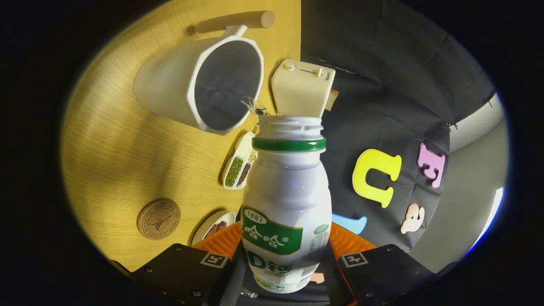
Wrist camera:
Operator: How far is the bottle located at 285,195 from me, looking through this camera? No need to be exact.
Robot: Around 73 mm.
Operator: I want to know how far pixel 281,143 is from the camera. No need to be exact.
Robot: It's 73 mm away.
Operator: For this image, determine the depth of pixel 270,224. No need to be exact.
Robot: 73 mm.
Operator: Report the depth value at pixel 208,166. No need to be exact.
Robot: Approximately 342 mm.
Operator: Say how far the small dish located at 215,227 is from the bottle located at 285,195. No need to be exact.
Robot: Around 423 mm, point to point.
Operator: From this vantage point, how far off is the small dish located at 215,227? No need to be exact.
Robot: Maybe 384 mm.
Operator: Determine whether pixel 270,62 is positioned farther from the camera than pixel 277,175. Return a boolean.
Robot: true
